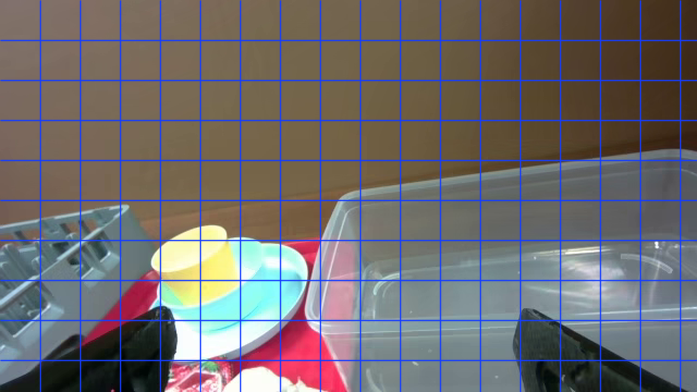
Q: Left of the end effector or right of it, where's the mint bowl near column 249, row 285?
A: left
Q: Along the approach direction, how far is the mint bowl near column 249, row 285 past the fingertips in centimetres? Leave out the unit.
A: 21.2
